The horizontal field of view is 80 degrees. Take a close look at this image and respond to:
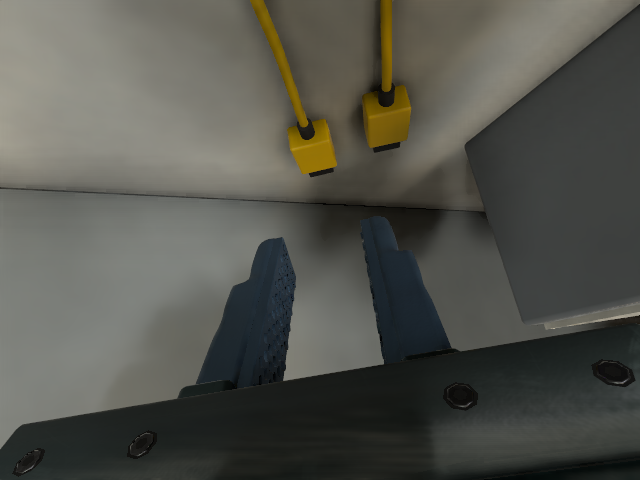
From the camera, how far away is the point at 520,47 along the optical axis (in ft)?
0.54

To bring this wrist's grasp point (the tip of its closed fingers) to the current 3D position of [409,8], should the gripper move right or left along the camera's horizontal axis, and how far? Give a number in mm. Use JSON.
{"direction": "right", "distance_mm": 29}

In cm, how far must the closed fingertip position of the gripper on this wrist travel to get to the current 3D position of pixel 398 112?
7.0

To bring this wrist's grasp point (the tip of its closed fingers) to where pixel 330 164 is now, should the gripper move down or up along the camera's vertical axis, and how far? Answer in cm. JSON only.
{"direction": "up", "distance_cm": 4.4}

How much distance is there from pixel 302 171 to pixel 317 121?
29 mm

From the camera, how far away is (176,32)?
131 millimetres

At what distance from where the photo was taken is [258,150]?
0.671ft

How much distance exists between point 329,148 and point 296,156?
1.7 centimetres

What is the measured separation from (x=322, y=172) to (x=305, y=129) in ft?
0.14

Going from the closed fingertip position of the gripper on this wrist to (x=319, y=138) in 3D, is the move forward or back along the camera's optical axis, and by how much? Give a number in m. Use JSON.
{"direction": "forward", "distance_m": 0.031}

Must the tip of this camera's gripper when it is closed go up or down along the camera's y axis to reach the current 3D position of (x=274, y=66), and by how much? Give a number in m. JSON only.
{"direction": "up", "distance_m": 0.073}

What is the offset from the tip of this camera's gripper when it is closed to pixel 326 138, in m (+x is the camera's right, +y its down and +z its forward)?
(0.000, -0.052, 0.030)

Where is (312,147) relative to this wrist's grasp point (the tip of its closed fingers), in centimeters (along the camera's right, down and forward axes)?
(-0.6, -4.8, 3.2)

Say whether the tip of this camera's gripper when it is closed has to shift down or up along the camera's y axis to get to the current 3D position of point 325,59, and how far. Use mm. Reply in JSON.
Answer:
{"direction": "up", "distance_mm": 76}

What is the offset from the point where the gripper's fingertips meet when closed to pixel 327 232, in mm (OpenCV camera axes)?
(3, -9, 117)

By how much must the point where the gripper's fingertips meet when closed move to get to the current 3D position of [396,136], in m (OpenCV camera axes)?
(0.035, -0.054, 0.035)

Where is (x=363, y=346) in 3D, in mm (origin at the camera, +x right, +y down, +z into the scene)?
(28, 69, 248)

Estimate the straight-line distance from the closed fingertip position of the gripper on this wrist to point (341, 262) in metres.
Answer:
0.11

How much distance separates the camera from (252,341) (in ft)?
0.32

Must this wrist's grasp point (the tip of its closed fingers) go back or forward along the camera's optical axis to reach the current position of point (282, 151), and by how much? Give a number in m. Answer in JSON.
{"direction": "forward", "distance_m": 0.056}
